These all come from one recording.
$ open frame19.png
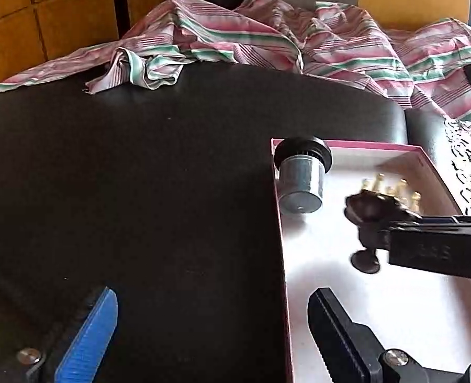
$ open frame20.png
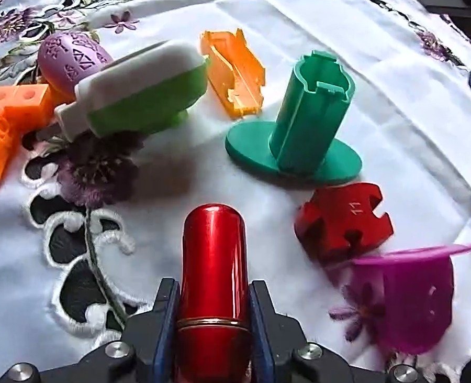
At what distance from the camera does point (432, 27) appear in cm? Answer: 36
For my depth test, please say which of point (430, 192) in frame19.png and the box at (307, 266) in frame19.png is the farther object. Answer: point (430, 192) in frame19.png
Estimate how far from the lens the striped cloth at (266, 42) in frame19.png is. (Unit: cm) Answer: 64
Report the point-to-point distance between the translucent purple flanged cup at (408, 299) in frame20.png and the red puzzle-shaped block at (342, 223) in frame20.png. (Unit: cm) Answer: 5
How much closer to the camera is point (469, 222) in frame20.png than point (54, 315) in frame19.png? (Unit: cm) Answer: 5
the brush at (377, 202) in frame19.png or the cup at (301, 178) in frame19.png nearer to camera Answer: brush
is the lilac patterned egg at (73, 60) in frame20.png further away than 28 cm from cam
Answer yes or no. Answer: no
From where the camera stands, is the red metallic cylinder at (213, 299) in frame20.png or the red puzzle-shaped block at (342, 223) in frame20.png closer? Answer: red metallic cylinder
